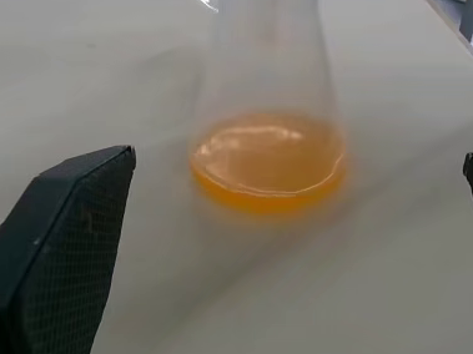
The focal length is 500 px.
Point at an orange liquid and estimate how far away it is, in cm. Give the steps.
Position in the image: (253, 158)
Opposite edges: (191, 163), (343, 163)
Apparent span = 343 - 191 = 152 px
Real span: about 8.2 cm
Distance = focal length * real span / apparent span = 500 * 8.2 / 152 = 27.0 cm
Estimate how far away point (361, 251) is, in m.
0.219
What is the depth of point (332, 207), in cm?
24.4
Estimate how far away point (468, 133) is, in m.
0.308
